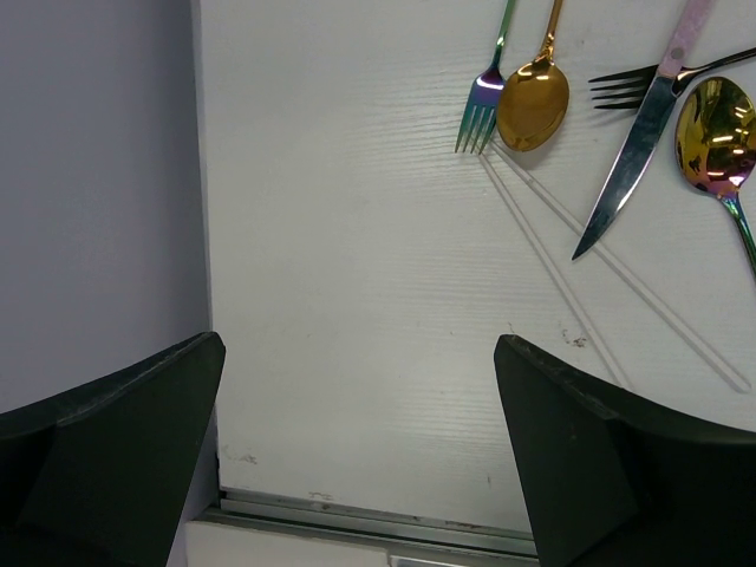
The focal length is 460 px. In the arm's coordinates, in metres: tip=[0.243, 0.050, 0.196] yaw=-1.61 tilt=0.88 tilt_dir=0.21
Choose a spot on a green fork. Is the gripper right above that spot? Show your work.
Green fork: pixel (478, 118)
Spot straight below the gripper: (441, 304)
Offset right in the image ≈ 0.025 m
Offset up in the image ≈ 0.126 m
Image right, in the arm's axes = (cos(yaw), sin(yaw)) = (cos(-1.61), sin(-1.61)) = (-0.039, -0.999)
Image up, in the arm's axes = (-sin(yaw), cos(yaw)) = (0.999, -0.039)
Move = offset right × image right + offset up × image up = 0.025 × (-0.039, -0.999) + 0.126 × (0.999, -0.039) = (0.125, -0.030) m
Target = tip + move = (0.243, 0.050) + (0.125, -0.030) = (0.368, 0.020) m
Length of the move = √(0.125² + (-0.030)²) = 0.129 m
Lined up (within 0.02 m)? 0.129 ≥ 0.02, so no
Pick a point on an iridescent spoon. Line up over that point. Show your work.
Iridescent spoon: pixel (715, 141)
Spot straight below the gripper: (441, 304)
Offset right in the image ≈ 0.155 m
Offset up in the image ≈ 0.096 m
Image right, in the arm's axes = (cos(yaw), sin(yaw)) = (cos(-1.61), sin(-1.61)) = (-0.039, -0.999)
Image up, in the arm's axes = (-sin(yaw), cos(yaw)) = (0.999, -0.039)
Move = offset right × image right + offset up × image up = 0.155 × (-0.039, -0.999) + 0.096 × (0.999, -0.039) = (0.090, -0.159) m
Target = tip + move = (0.243, 0.050) + (0.090, -0.159) = (0.333, -0.109) m
Length of the move = √(0.090² + (-0.159)²) = 0.183 m
Lined up before moving (within 0.02 m)? 0.183 ≥ 0.02, so no
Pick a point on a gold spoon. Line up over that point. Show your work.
Gold spoon: pixel (534, 100)
Spot straight below the gripper: (441, 304)
Offset right in the image ≈ 0.060 m
Offset up in the image ≈ 0.128 m
Image right, in the arm's axes = (cos(yaw), sin(yaw)) = (cos(-1.61), sin(-1.61)) = (-0.039, -0.999)
Image up, in the arm's axes = (-sin(yaw), cos(yaw)) = (0.999, -0.039)
Move = offset right × image right + offset up × image up = 0.060 × (-0.039, -0.999) + 0.128 × (0.999, -0.039) = (0.126, -0.065) m
Target = tip + move = (0.243, 0.050) + (0.126, -0.065) = (0.369, -0.015) m
Length of the move = √(0.126² + (-0.065)²) = 0.142 m
Lined up before moving (within 0.02 m)? 0.142 ≥ 0.02, so no
